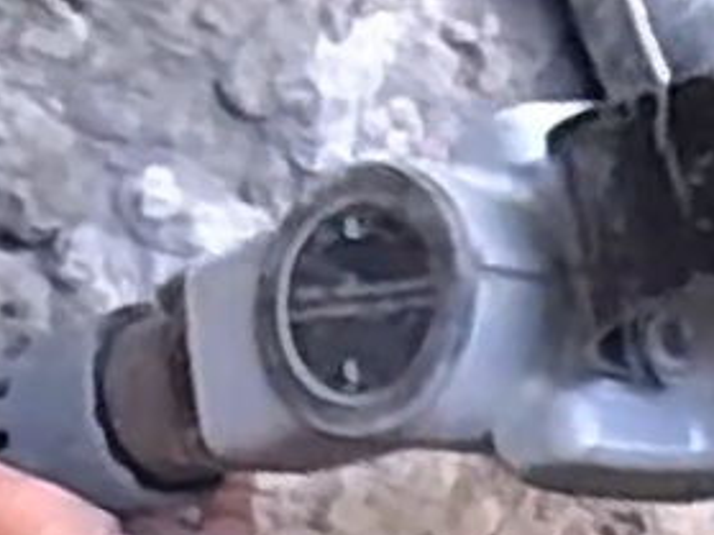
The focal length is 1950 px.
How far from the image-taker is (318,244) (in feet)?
1.613

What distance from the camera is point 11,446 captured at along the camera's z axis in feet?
1.856

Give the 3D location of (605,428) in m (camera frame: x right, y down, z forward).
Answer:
(0.058, 0.038, 0.481)

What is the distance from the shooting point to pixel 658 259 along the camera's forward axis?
1.389 ft

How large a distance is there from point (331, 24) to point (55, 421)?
0.937ft

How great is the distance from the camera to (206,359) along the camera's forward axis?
50.9cm

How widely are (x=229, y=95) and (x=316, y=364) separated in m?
0.311

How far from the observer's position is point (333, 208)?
49.0cm

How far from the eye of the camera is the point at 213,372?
508 mm

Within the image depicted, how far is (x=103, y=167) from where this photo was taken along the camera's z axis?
77.8 cm

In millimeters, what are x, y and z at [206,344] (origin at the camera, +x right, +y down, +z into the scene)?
(-39, 20, 511)

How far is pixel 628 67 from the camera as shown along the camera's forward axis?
0.807 metres

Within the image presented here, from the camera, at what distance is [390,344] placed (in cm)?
47.3

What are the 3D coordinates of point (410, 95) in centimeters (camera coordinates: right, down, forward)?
(2.1, -6.9, 79.3)
